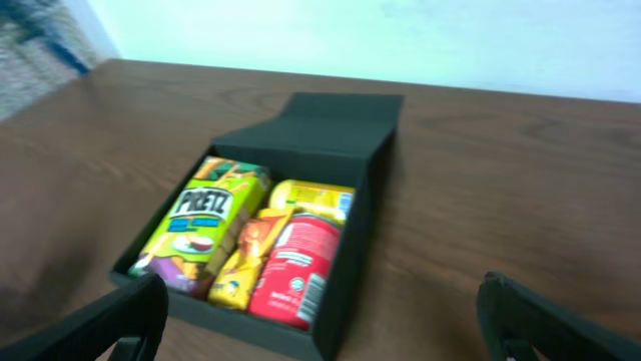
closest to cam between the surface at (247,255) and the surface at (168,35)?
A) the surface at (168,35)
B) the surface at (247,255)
B) the surface at (247,255)
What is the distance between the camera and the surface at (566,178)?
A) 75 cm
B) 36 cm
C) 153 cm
B) 36 cm
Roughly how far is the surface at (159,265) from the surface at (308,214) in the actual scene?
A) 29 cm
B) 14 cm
B) 14 cm
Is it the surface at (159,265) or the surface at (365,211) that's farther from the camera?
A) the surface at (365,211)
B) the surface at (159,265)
A) the surface at (365,211)
